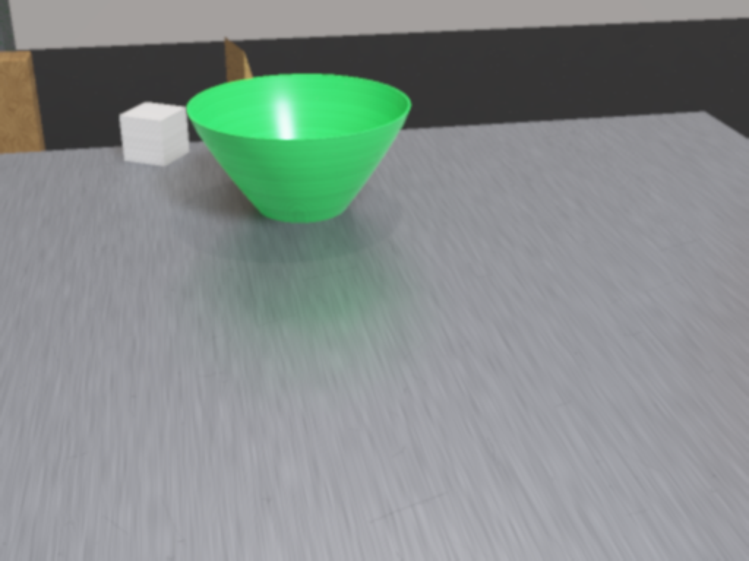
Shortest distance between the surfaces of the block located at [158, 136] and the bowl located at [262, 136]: 3.0 inches
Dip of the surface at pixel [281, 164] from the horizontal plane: 62 deg
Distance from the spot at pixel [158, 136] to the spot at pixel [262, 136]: 3.8 inches
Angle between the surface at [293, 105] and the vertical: 29 deg
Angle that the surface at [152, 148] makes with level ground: 90 deg
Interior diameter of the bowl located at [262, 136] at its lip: 6.0 inches
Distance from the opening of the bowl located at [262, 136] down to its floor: 2.8 inches
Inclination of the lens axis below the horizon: 26 deg
